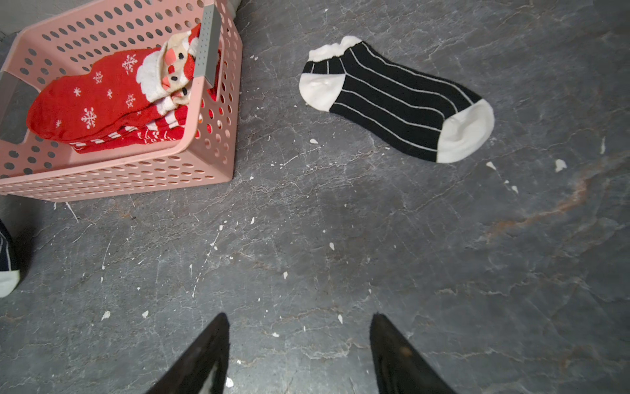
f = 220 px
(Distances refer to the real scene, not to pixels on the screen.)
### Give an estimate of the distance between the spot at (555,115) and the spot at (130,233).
443 mm.

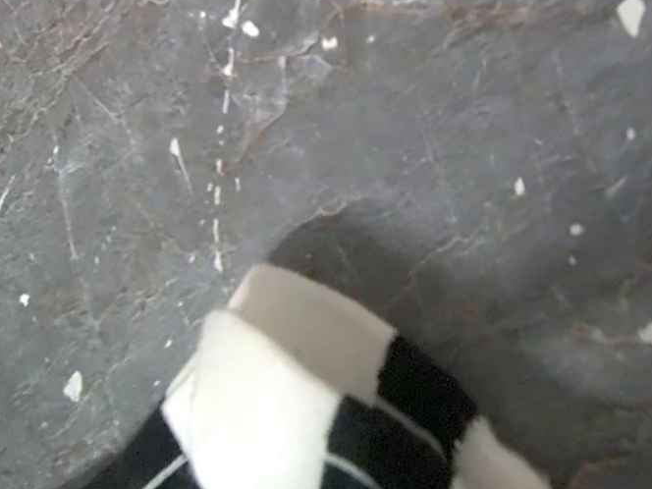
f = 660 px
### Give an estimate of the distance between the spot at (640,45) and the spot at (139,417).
136 mm.

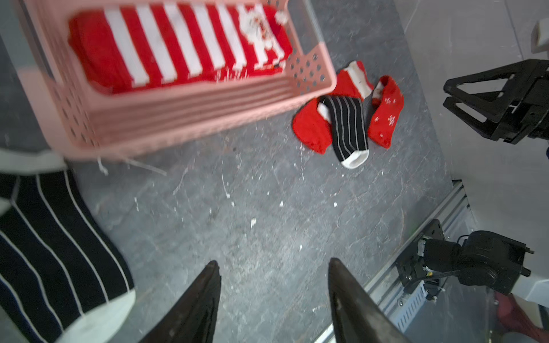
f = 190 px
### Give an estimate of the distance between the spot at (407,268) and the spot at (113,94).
567 mm.

